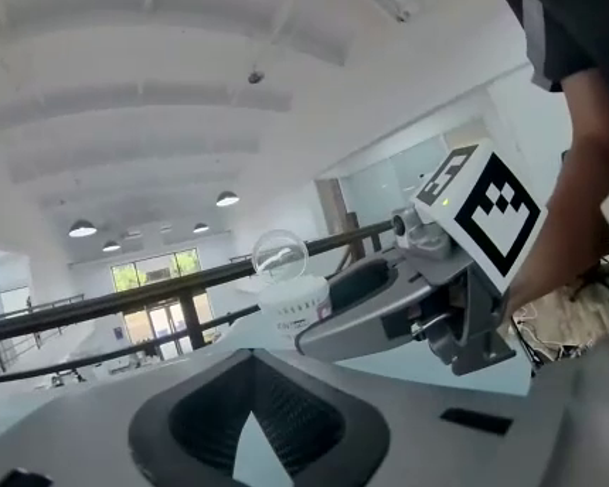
please estimate depth for pixel (x=180, y=116)
Tell me briefly.
Looks like 10.1 ft.
please estimate depth for pixel (x=299, y=152)
Tell me briefly.
Looks like 15.1 ft.
please estimate depth for pixel (x=197, y=157)
Tell me briefly.
Looks like 14.2 ft.
please estimate depth for pixel (x=126, y=255)
Tell me briefly.
Looks like 16.0 ft.
please estimate depth for pixel (x=131, y=98)
Tell me briefly.
Looks like 7.3 ft.
